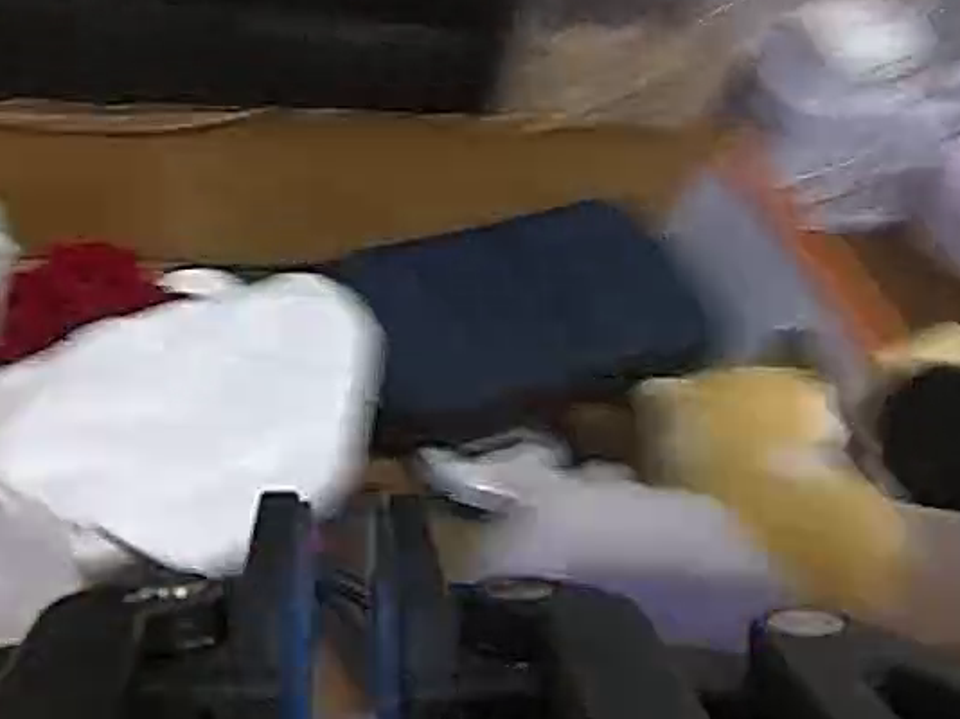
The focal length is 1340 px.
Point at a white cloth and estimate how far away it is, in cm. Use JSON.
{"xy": [151, 425], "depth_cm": 34.9}
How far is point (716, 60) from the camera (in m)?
0.539
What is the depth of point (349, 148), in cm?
44.0
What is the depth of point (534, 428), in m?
0.400
